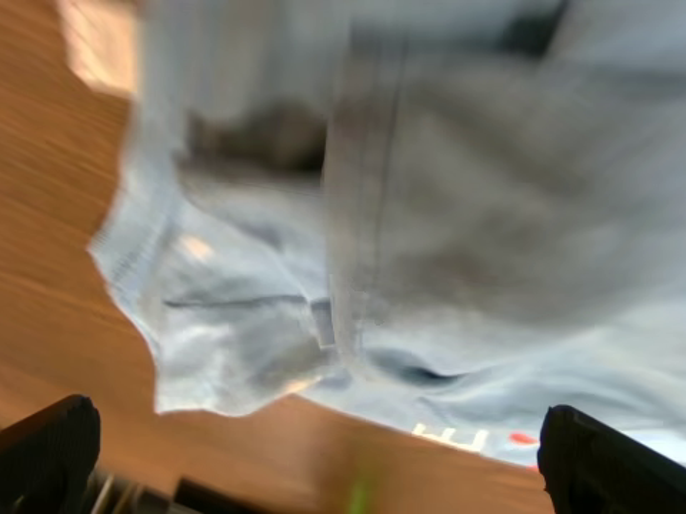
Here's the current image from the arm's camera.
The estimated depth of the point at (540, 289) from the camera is 15.6 centimeters.
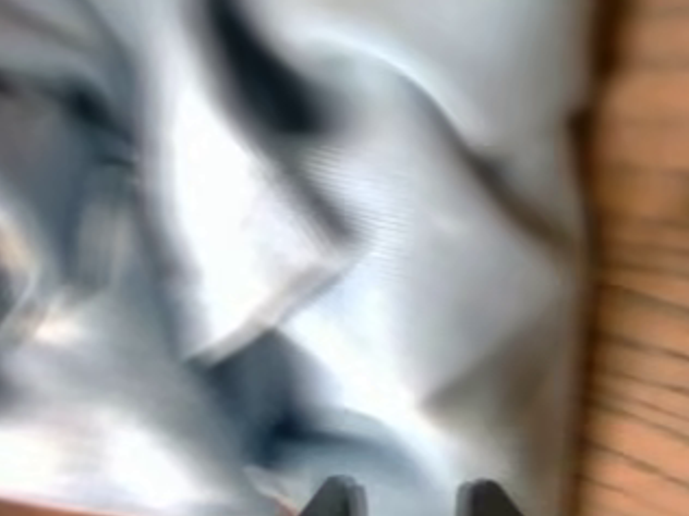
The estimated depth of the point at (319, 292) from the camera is 11.4 centimeters.
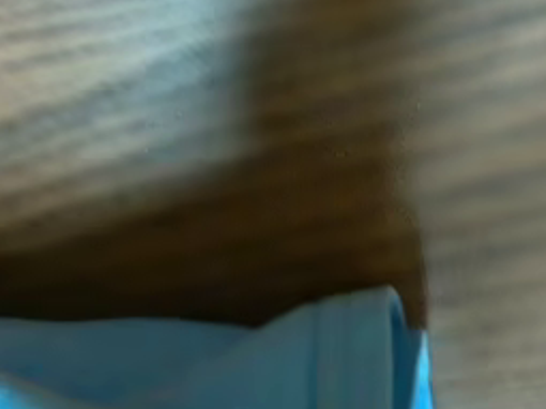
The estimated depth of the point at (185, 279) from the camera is 17.9 centimeters.
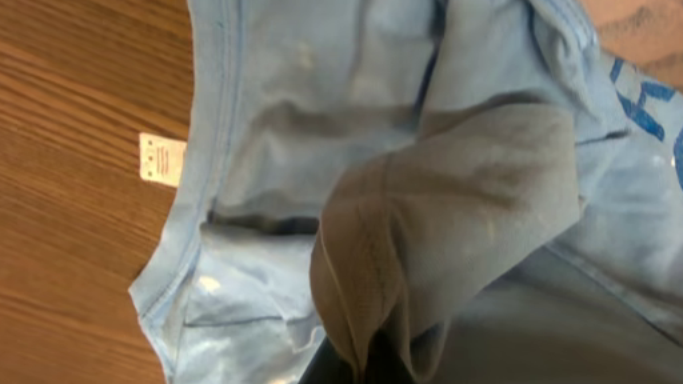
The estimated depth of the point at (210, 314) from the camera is 25.1 centimeters.
